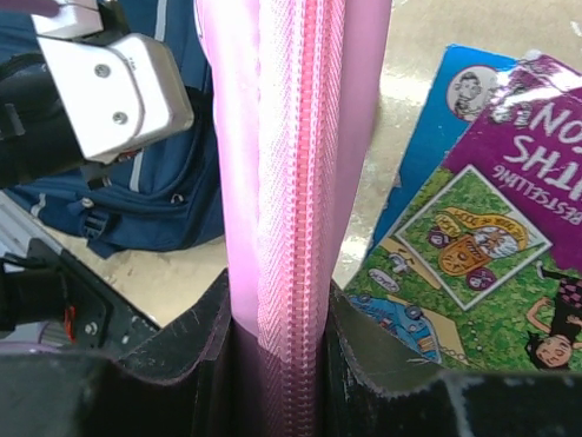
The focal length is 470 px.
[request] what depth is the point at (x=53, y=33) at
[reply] 178 mm
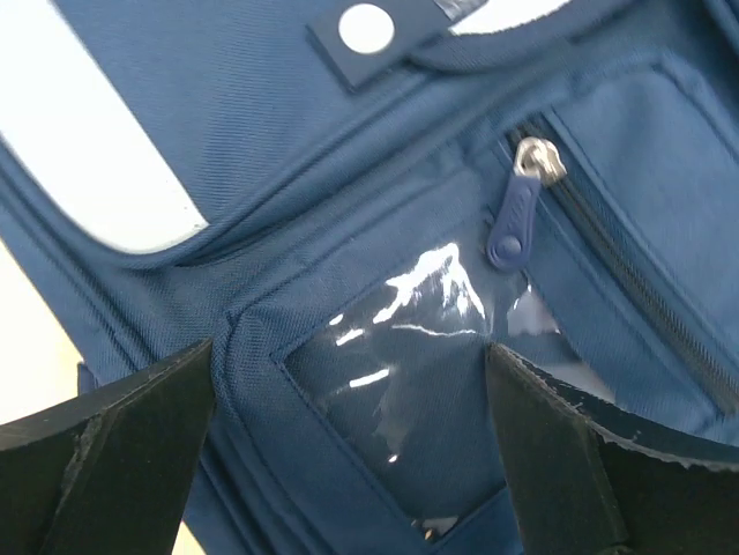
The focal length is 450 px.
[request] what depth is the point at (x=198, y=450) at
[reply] 127 mm
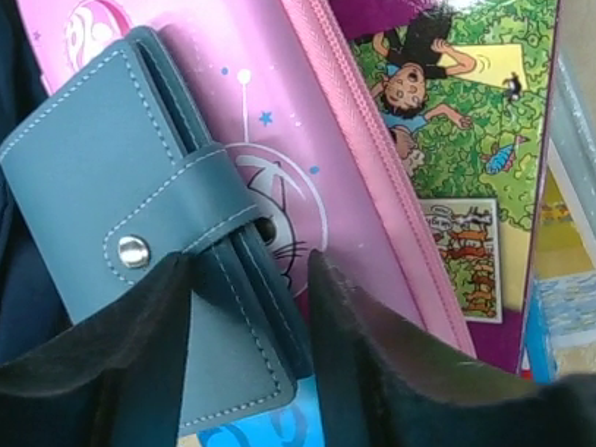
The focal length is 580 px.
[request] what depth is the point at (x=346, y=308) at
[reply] 106 mm
